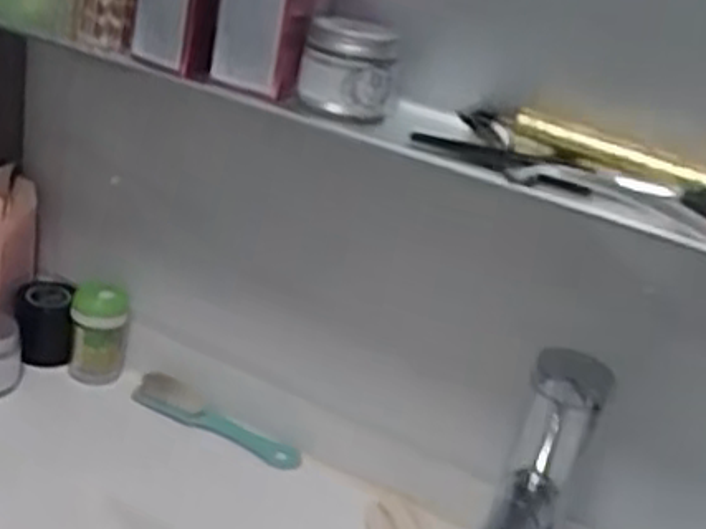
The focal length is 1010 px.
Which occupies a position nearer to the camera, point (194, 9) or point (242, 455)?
point (194, 9)

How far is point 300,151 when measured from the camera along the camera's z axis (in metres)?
0.622

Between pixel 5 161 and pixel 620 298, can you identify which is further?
pixel 5 161

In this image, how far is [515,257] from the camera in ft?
1.981

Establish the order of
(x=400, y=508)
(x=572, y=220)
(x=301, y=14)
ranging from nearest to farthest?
(x=572, y=220) < (x=301, y=14) < (x=400, y=508)

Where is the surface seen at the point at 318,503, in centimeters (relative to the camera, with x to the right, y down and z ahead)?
(-2.6, 18.1, 76.6)

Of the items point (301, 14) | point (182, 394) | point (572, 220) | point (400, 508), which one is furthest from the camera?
point (182, 394)

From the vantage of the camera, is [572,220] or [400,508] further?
[400,508]

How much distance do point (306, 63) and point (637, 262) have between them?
231 mm

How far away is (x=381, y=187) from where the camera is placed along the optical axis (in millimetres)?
599

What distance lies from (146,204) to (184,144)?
9.3 centimetres

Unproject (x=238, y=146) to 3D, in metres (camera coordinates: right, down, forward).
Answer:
(-0.076, -0.079, 0.669)

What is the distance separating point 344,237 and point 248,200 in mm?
81

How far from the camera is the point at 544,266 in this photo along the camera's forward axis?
60.1cm

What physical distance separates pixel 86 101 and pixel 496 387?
37.6cm

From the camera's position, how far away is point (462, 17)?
83.8 cm

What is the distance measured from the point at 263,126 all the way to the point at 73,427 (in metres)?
0.331

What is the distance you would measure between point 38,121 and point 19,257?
0.404 ft

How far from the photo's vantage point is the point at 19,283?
0.871 meters

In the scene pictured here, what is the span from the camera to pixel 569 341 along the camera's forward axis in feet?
2.116

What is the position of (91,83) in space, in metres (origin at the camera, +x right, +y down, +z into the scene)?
(-0.197, -0.137, 0.753)

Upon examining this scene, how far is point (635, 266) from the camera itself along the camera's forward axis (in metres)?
0.561

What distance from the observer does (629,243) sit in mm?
547
